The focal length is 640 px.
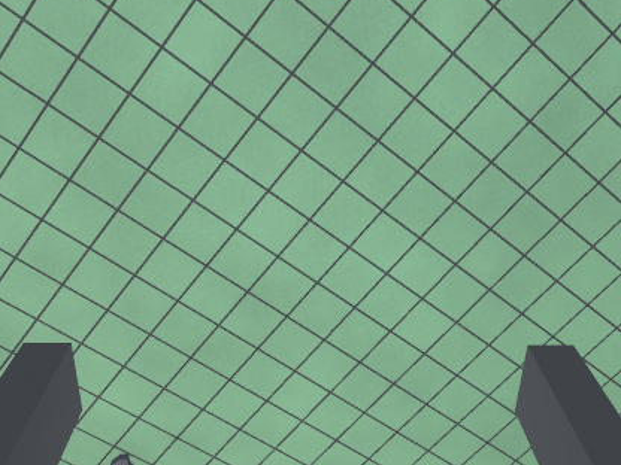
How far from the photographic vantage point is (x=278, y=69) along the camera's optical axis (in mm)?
164

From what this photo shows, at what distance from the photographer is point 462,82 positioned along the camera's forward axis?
169mm

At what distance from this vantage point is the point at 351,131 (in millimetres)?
172

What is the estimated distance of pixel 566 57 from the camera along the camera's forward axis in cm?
16.8

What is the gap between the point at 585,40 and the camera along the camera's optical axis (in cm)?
16.6

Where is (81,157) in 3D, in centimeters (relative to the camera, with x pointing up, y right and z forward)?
(2.0, -6.1, 17.0)

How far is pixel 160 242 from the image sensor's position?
0.599ft

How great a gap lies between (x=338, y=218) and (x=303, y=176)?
0.053 ft

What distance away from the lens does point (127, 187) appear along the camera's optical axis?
17.5 centimetres

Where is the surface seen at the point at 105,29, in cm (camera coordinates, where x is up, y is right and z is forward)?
(5.0, -5.0, 15.6)

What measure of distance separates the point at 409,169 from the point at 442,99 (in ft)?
0.07

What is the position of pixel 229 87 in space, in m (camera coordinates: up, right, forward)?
(0.037, -0.021, 0.165)

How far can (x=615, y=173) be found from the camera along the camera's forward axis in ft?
0.60

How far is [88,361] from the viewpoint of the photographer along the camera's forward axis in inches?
7.82
